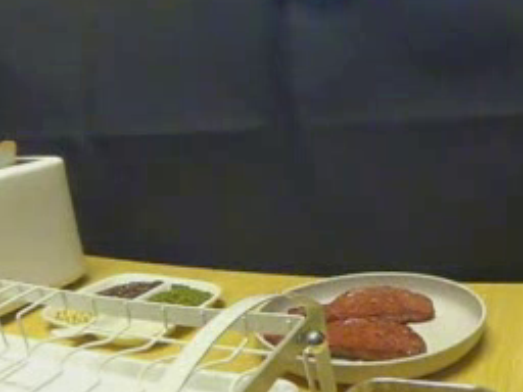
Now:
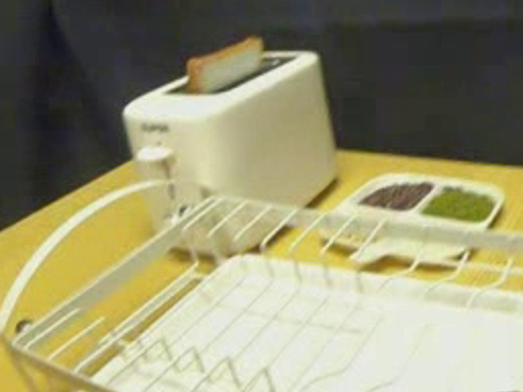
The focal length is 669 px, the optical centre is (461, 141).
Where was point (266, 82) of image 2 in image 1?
[3, 174]
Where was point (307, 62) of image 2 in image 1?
[51, 163]
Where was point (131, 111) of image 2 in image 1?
out of view
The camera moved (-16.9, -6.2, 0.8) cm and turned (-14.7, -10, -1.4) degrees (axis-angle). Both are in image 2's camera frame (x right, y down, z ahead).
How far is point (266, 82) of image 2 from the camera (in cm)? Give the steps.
In image 1: (3, 174)
Lens distortion: too large to triangulate
Depth by eye ≈ 60.7 cm
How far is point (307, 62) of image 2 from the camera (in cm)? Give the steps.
In image 1: (51, 163)
Lens distortion: too large to triangulate
Depth by eye ≈ 66.7 cm
